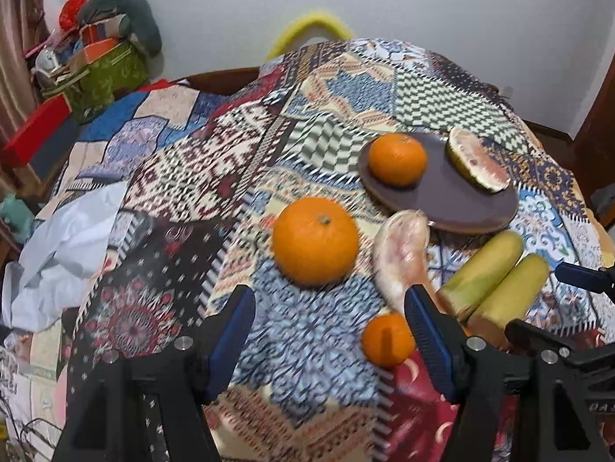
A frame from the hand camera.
**Before I do anything, I need to know how wide the orange at (x=314, y=234) is. Give it in m. Answer in JSON.**
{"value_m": 0.063}

**Find the distance between the dark brown plate at (x=453, y=204) and the patchwork cloth at (x=309, y=426). Give it in m. Answer in JSON.**
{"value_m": 0.249}

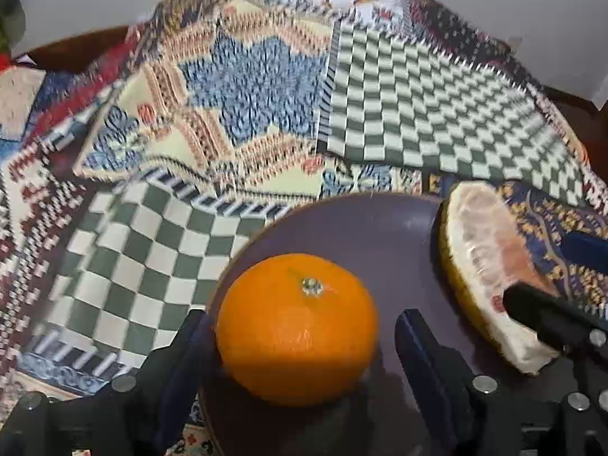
**Find the distance between the orange at (x=297, y=320) and the patchwork cloth at (x=399, y=103). Give it in m. Answer in JSON.**
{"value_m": 0.232}

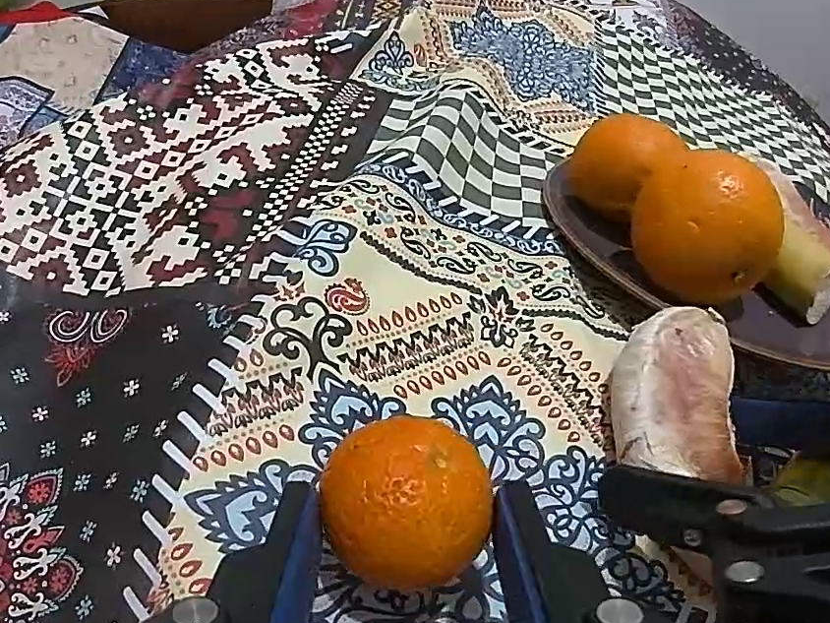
**Find the distance between the orange at (x=406, y=491) and the patchwork cloth at (x=269, y=251). Give it in m. Answer in JSON.**
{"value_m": 0.122}

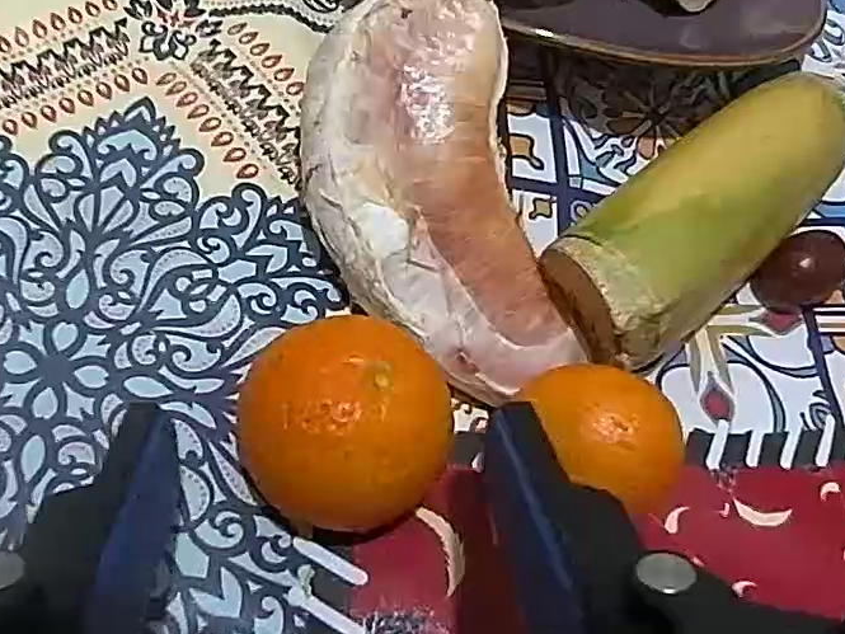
**Find the distance between the orange at (x=343, y=423) and the dark brown plate at (x=590, y=4). Give it in m. Answer in JSON.**
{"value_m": 0.167}

